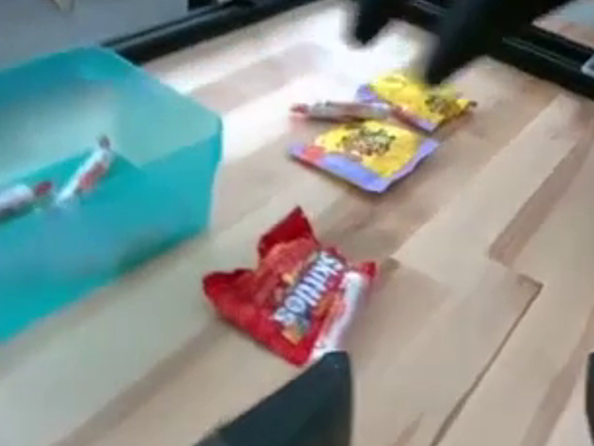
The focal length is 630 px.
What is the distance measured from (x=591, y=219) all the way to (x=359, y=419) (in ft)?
0.80

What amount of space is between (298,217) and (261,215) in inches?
1.77

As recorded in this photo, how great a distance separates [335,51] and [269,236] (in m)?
0.29

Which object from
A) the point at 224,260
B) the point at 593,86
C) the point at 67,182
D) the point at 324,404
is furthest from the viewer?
the point at 593,86

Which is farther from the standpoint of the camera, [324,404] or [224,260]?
[224,260]

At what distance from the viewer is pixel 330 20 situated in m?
0.64

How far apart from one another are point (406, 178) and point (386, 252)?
82mm

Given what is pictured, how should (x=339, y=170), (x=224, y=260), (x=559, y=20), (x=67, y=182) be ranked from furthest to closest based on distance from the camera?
(x=559, y=20), (x=339, y=170), (x=67, y=182), (x=224, y=260)

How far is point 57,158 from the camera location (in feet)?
1.41

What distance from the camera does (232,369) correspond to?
1.028 feet

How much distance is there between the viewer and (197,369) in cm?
31.3

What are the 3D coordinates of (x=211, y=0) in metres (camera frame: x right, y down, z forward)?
(-0.076, -0.207, 0.631)

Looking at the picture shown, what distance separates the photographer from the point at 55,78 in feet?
1.36

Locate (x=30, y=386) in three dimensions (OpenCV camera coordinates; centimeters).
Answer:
(-11.7, 7.4, 30.2)

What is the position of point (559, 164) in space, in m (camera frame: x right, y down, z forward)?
(0.208, -0.047, 0.477)

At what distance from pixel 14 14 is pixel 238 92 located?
2.37 meters

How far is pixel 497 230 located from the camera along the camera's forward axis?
0.41 m

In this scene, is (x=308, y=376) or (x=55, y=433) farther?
(x=55, y=433)

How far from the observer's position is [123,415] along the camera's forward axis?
0.29 meters

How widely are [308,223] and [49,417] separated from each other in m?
0.16

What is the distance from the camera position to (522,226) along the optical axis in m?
0.41

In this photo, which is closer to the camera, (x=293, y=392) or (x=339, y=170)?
(x=293, y=392)

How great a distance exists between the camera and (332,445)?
0.09 m
